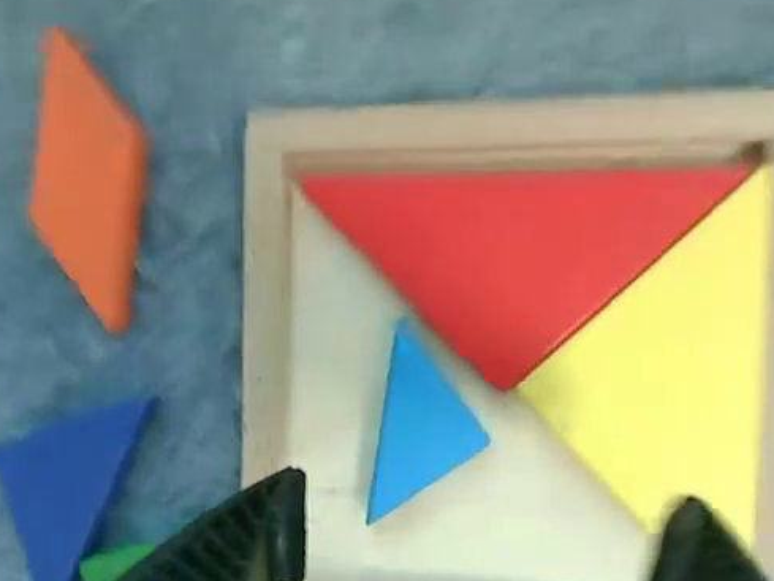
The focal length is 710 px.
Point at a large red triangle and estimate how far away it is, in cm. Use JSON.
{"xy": [515, 255], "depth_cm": 15.2}
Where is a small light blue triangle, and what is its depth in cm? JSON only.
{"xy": [418, 428], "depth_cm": 16.1}
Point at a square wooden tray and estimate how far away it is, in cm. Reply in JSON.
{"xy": [268, 358], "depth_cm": 16.6}
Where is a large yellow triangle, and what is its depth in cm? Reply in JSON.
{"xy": [675, 396], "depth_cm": 14.7}
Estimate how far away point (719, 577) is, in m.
0.10
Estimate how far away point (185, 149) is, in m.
0.18
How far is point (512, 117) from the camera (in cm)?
15.3
